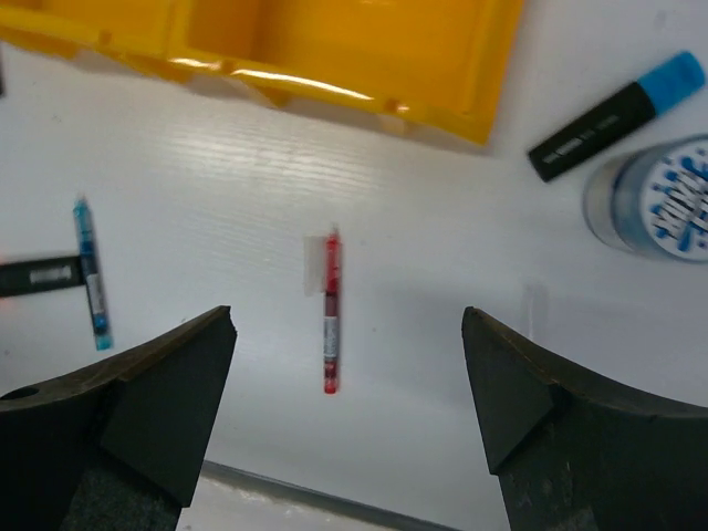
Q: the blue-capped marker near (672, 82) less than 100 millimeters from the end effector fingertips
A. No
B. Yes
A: A.
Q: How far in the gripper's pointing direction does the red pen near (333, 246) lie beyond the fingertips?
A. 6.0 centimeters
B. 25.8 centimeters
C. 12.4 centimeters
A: C.
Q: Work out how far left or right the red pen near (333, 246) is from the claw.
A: 1.6 centimeters left
